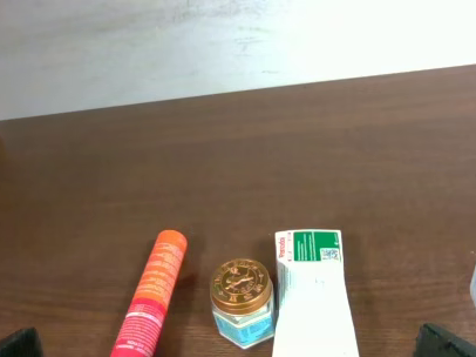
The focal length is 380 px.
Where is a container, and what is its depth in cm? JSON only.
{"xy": [243, 298], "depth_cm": 23.6}
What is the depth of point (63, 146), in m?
0.56
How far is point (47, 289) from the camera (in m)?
0.34
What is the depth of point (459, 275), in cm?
27.9
